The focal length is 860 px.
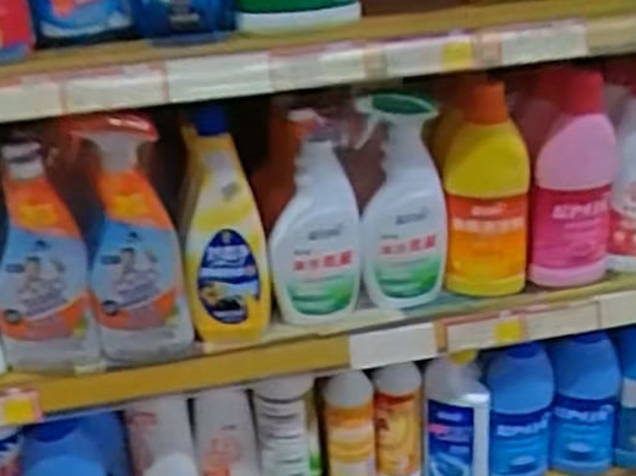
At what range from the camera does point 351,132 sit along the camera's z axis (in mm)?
914

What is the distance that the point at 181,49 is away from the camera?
767 millimetres

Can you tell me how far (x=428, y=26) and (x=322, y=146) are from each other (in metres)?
0.176

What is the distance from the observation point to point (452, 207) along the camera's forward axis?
930mm

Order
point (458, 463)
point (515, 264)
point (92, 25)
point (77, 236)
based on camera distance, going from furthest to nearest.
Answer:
point (458, 463) → point (515, 264) → point (77, 236) → point (92, 25)

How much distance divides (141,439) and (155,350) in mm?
168

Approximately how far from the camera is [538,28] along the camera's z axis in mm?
841

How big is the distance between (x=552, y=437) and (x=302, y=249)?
45.4cm

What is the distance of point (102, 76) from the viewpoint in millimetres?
753

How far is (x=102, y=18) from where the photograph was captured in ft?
2.534

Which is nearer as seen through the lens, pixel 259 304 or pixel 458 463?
pixel 259 304

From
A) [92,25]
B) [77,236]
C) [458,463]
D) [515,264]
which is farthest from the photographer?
[458,463]

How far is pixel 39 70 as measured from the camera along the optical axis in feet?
2.436

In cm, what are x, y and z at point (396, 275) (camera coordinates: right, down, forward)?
(8.7, 4.2, 95.2)

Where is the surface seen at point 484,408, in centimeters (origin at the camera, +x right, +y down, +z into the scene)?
(20.9, 21.4, 107.9)

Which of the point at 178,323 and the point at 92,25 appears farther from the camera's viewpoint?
the point at 178,323

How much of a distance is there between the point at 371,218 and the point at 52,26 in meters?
0.381

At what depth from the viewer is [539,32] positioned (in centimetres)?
84.4

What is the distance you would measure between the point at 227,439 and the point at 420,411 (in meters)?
0.239

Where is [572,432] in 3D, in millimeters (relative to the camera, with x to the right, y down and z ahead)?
(331, 253, 1117)

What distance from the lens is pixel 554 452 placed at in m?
1.127

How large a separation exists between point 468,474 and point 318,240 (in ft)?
1.332

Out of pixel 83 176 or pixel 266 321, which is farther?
pixel 266 321
